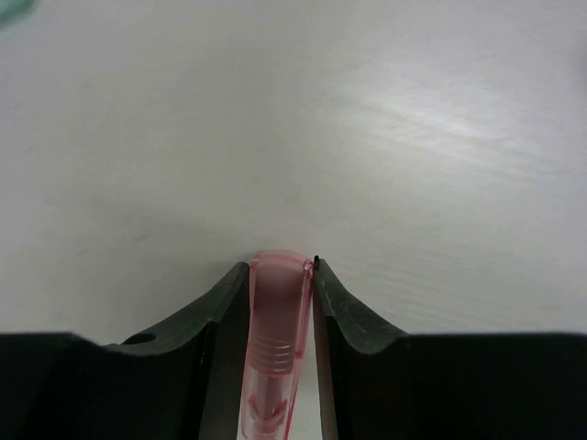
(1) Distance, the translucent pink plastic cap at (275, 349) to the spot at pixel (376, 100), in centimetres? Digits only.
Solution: 11.6
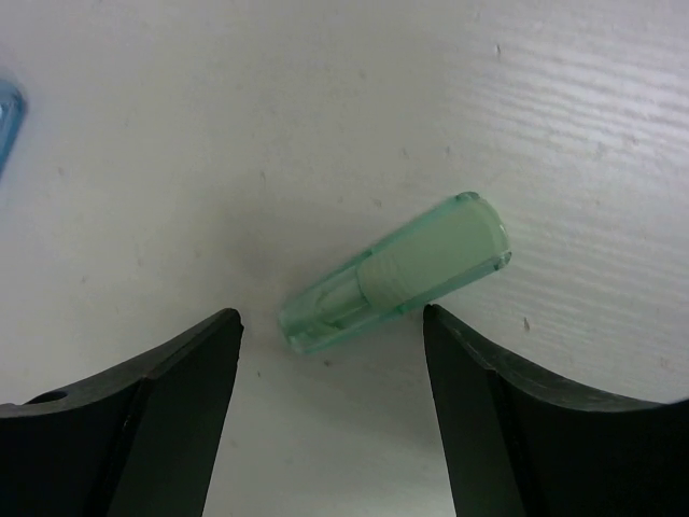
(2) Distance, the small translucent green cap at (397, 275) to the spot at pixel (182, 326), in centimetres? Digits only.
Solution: 9.0
